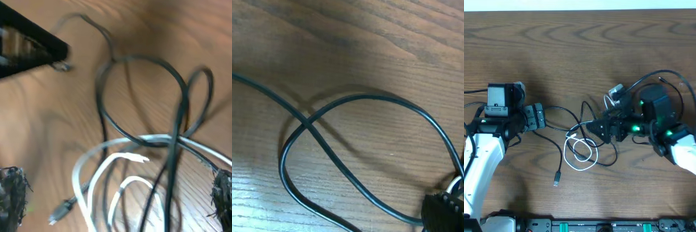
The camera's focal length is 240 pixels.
**Question:** Camera-wise, the point at (284, 155) or the point at (405, 62), which is closer?
**Answer:** The point at (284, 155).

**Question:** Camera-wise, the point at (463, 31) or the point at (324, 208), which is closer?
**Answer:** The point at (324, 208).

**Question:** Is distance camera to the point at (399, 117) smaller than 0.5 m? Return a boolean.
**Answer:** True

**Question:** For the log: distance between the point at (446, 180) and the point at (399, 117)? Round it.
**Answer:** 0.07 m.

